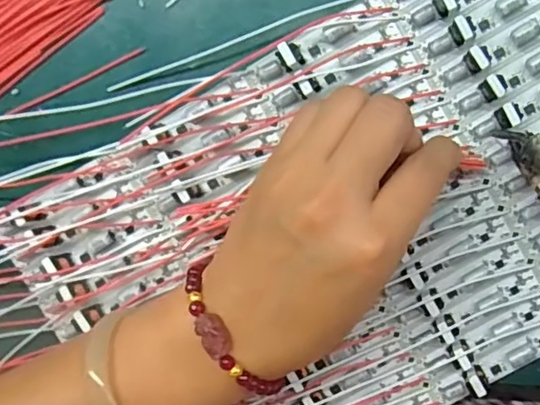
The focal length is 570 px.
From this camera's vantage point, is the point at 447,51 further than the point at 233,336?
Yes

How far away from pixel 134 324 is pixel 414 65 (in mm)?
170

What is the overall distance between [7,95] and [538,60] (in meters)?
0.259

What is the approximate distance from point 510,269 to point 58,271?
220mm

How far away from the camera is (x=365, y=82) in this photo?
26.6 cm

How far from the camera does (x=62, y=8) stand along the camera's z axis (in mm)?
307

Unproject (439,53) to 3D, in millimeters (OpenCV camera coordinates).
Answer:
(81, -70, 261)

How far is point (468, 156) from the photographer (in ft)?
0.866

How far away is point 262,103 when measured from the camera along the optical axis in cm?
28.6

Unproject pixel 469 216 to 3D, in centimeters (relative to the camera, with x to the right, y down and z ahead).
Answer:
(9.8, 0.7, 26.6)

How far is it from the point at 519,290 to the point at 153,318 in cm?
16.9

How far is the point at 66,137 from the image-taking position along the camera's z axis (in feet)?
1.010

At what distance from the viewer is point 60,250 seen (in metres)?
0.314

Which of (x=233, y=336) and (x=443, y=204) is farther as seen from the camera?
(x=443, y=204)

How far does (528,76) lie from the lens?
0.254 m

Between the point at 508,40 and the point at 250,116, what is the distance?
129 millimetres

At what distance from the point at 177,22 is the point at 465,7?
13.9 cm

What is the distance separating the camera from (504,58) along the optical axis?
0.256 m

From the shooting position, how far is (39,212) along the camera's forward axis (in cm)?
31.3

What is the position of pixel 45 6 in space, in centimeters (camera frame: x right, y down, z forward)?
(-10.3, -9.4, 30.7)
